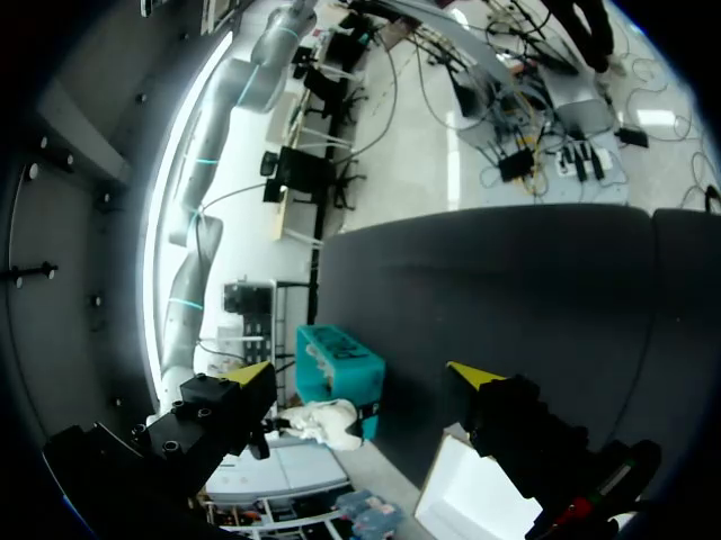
From the lens, the spot at <406, 345> is about 569 mm away.
How much farther the spot at <285, 314> is than the spot at <481, 181> from the camera: 2200 mm.
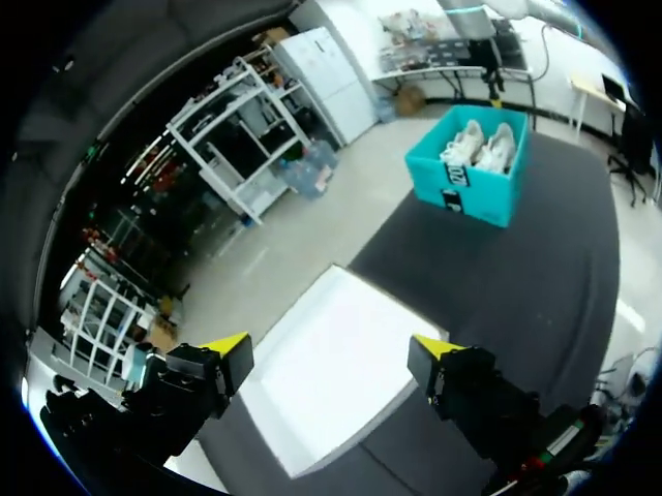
From the lens, the spot at <389, 390> is about 353 mm away.
How much farther the spot at <377, 94> is than the spot at <379, 327> from the camera: 2235 mm.
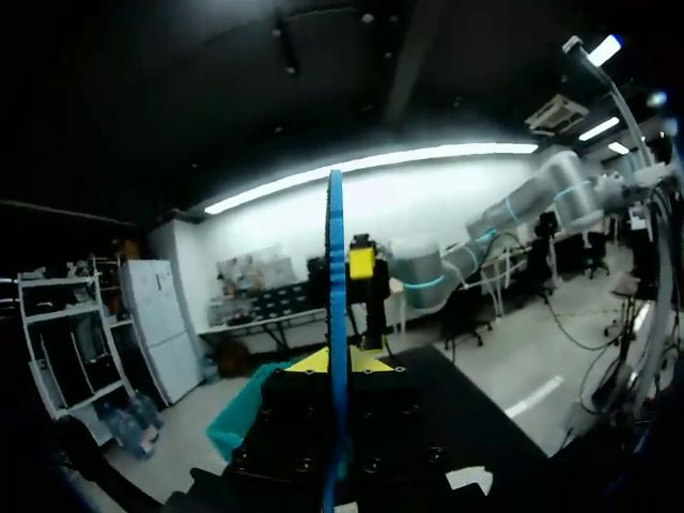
From the lens, the spot at <228, 137> is about 2514 mm away.
